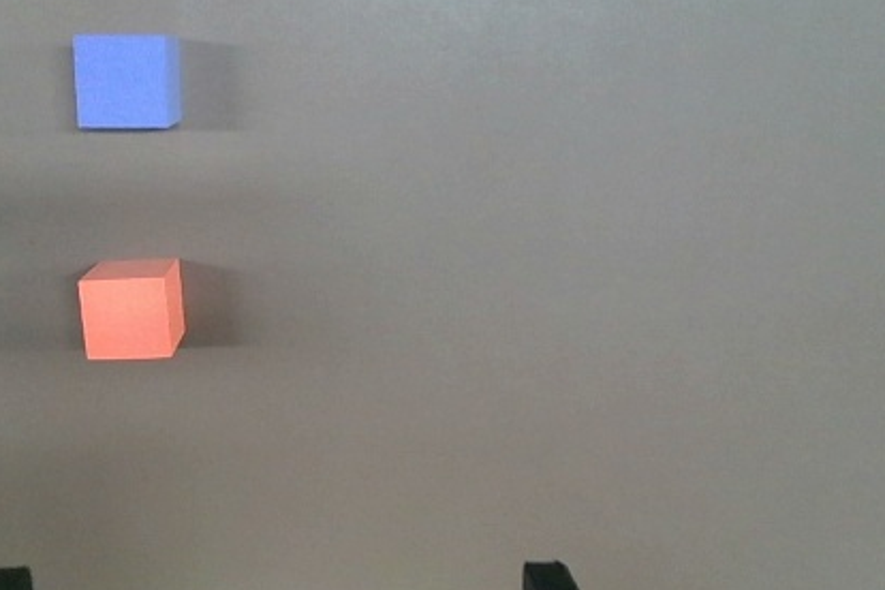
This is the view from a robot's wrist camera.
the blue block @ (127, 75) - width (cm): 6.9
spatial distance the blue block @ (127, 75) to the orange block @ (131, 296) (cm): 15.2
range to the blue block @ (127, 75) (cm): 55.2
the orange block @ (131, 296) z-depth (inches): 23.1
